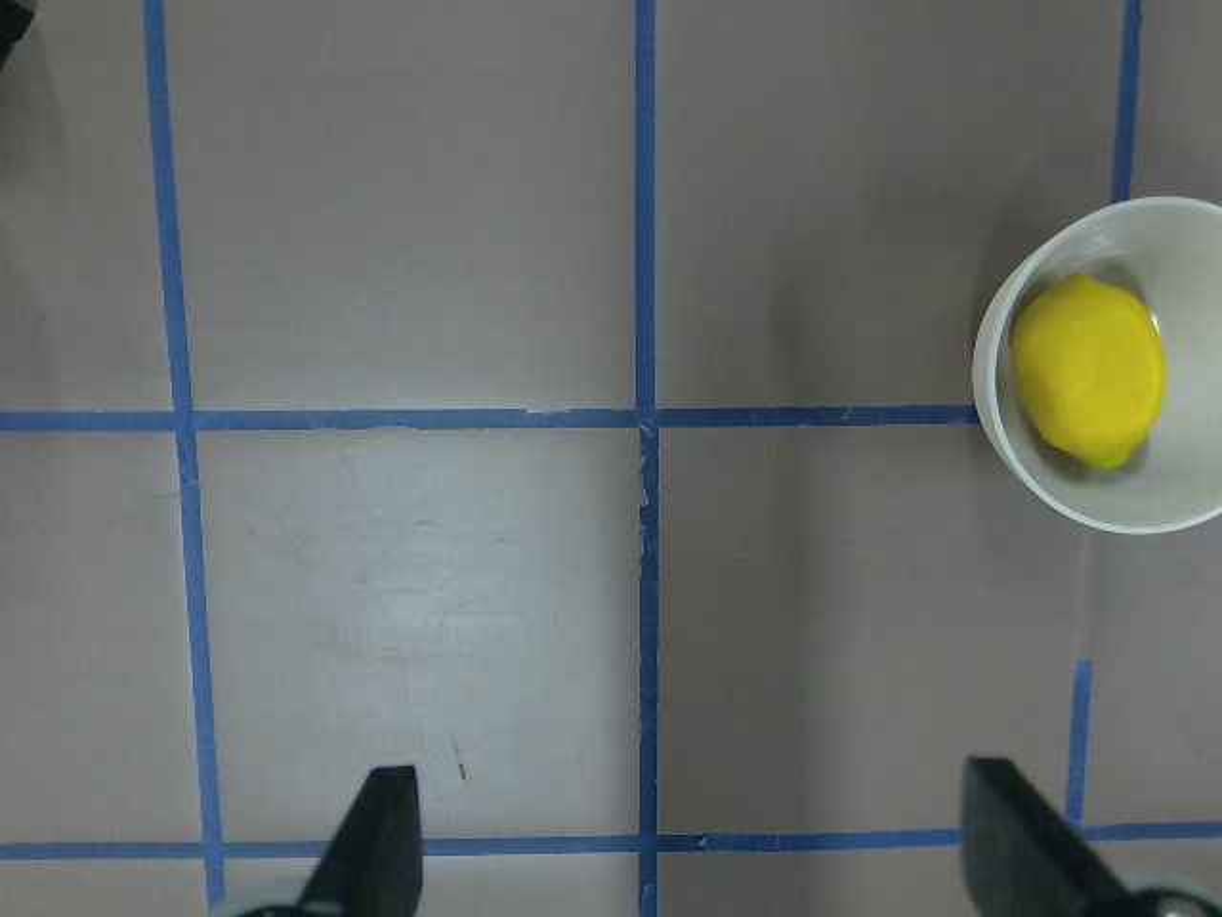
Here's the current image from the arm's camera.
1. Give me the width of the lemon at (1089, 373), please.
7.5 cm
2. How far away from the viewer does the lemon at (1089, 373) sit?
40.9 cm
